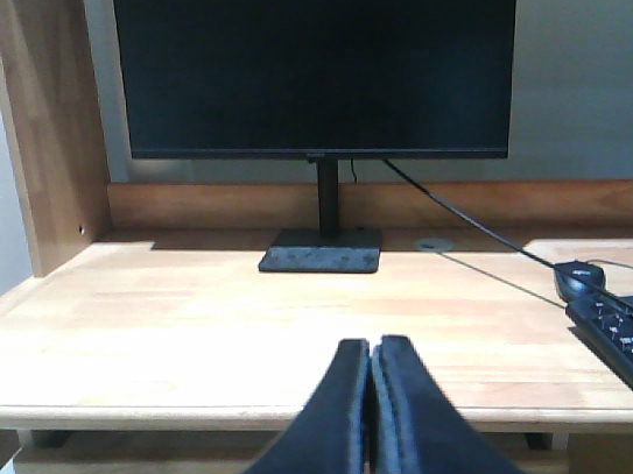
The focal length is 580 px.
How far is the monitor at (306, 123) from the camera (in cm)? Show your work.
Real size ≈ 53.0 cm
Opposite edges: (127, 123), (508, 123)
Size in the image = 508 - 127 = 381 px
Depth = focal length * real size / size in the image = 580 * 53.0 / 381 = 80.7 cm
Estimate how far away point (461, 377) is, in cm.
56.4
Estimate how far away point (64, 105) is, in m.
0.859
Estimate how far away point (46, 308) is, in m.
0.716
